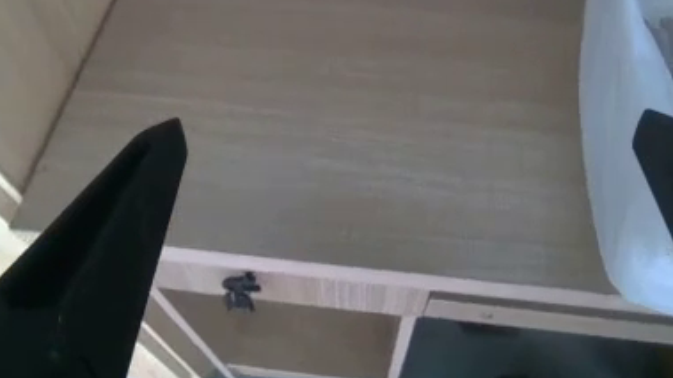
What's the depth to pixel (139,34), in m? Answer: 0.529 metres.
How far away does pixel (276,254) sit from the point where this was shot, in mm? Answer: 422 millimetres.
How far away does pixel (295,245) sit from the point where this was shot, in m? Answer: 0.425 metres.
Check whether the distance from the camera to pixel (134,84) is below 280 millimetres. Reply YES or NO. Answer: NO.
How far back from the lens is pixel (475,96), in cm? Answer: 49.4 centimetres.
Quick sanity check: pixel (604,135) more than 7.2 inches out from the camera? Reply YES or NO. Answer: YES.
